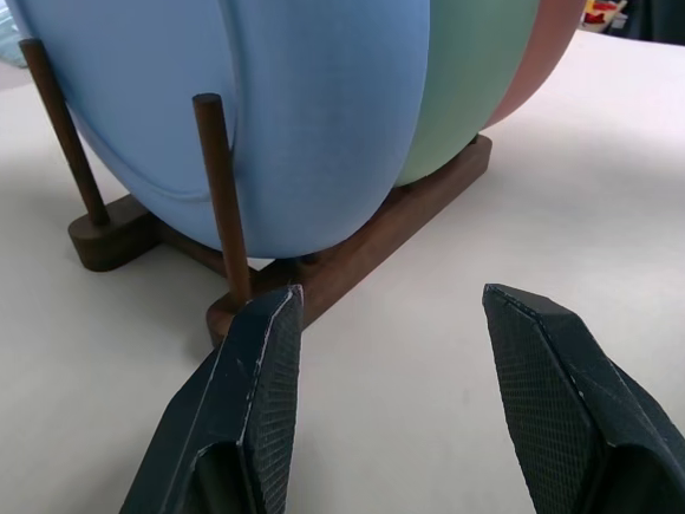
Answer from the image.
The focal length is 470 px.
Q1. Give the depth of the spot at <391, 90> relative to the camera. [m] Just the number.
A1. 0.112

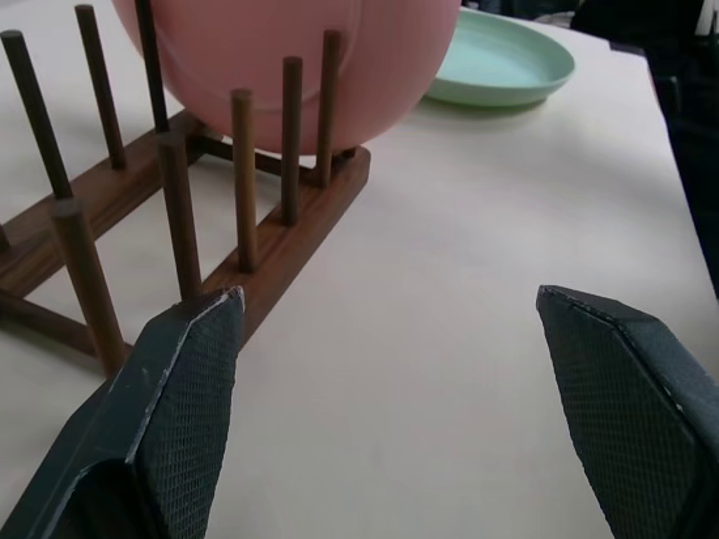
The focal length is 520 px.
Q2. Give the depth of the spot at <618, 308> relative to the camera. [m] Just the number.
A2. 0.084

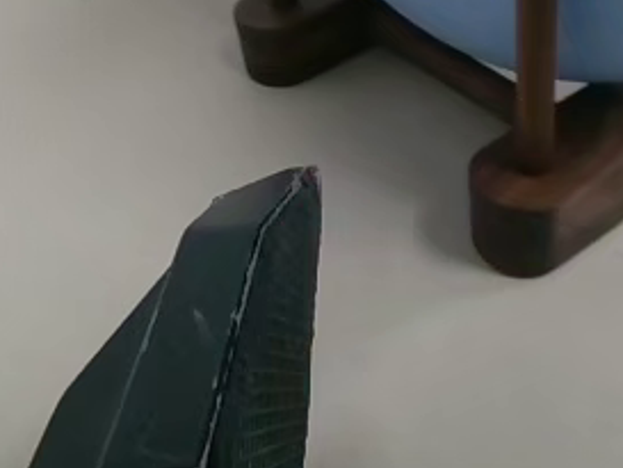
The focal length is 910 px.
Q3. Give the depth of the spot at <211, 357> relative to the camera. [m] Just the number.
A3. 0.069

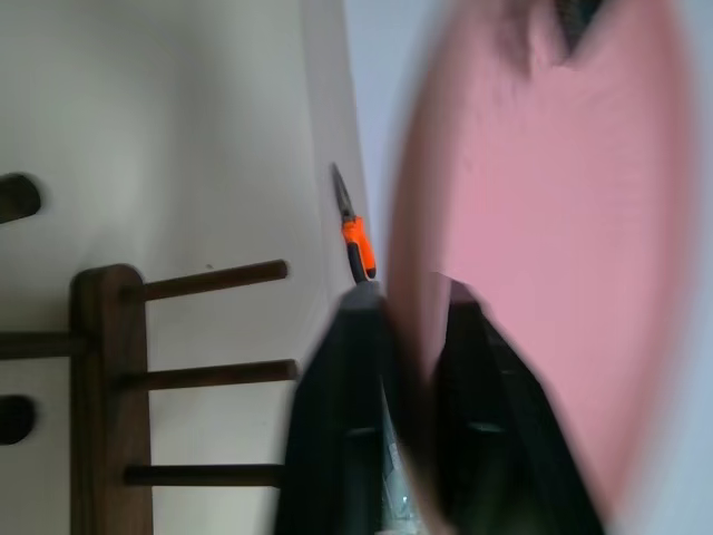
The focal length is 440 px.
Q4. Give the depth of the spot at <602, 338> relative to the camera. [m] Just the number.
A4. 0.190

